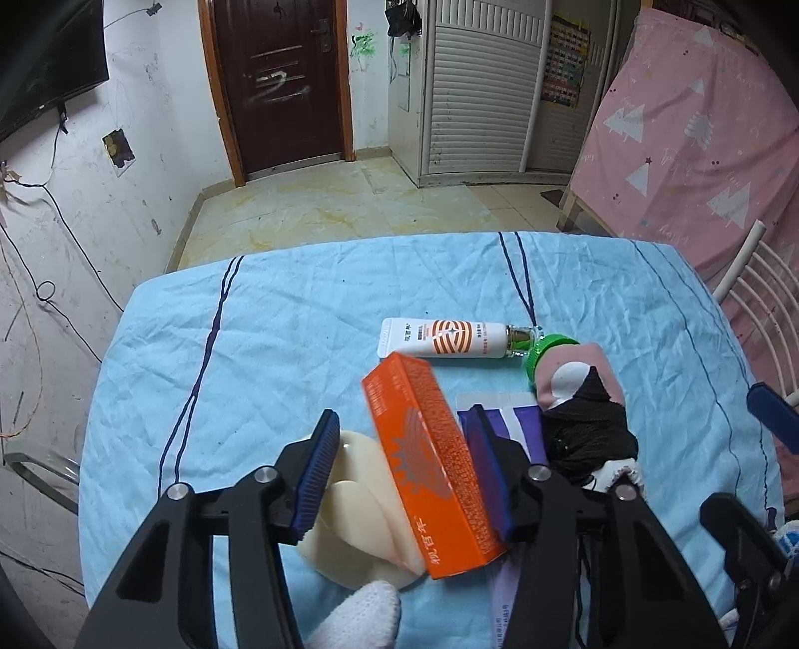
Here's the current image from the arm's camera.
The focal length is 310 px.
Q1. A helper must lay a rope straight from the camera to one object. Which requires the shortest rope, the tube or the sponge?
A1. The sponge

Q2. Seen from the camera, which direction should I sweep my arm to get from the sock seen at x=585, y=404 over to the tube: right or left?
A2. Left

Q3. If I push the sock seen at x=585, y=404 from its right side, will it move toward the centre or away from the centre of the photo?
A3. Toward the centre

Q4. Moving at the same steady speed straight from the camera, which could the gripper reach first, the sponge or the tube?
A4. The sponge

